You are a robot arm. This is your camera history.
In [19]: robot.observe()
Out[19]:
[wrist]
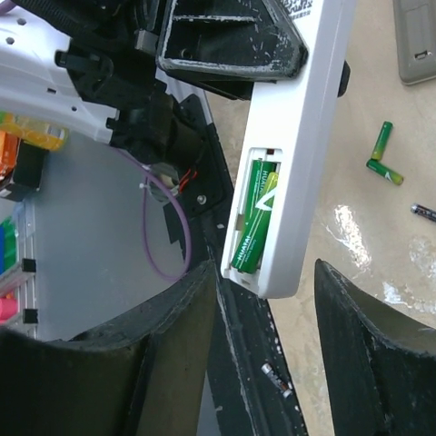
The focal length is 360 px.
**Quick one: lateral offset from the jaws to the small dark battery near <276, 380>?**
12 millimetres right

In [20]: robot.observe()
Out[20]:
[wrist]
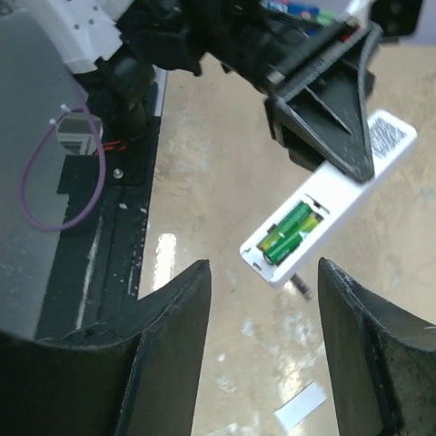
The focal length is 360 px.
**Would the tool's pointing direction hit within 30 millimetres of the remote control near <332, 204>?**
No

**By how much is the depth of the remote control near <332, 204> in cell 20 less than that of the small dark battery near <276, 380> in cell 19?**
161 millimetres

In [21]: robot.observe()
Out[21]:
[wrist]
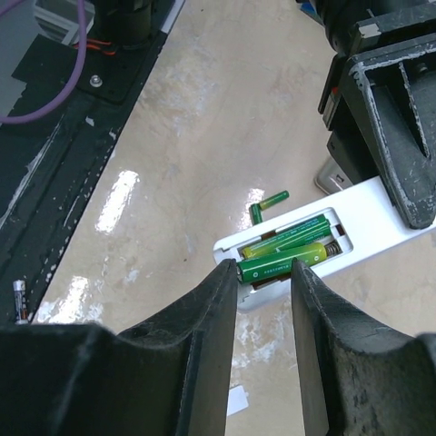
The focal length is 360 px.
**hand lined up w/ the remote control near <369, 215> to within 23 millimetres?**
No

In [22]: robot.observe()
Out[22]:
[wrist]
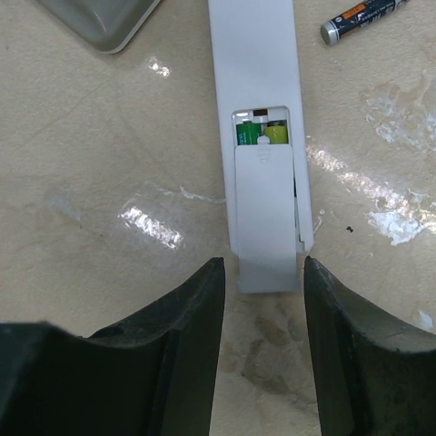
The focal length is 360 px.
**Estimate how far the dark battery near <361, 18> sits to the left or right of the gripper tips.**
43 millimetres right

